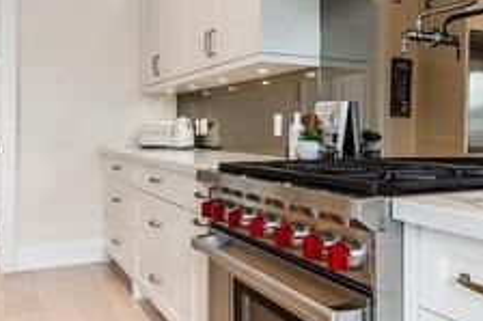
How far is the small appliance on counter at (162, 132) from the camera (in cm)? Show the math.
Opposite edges: (137, 134), (195, 133)
Actual size ≈ 38.9 cm
Size in the image = √((195 − 137)² + (134 − 133)²) = 58 px
Focal length ≈ 530 px
Depth = focal length × actual size ÷ size in the image = 530 × 38.9 ÷ 58 = 355.5 cm
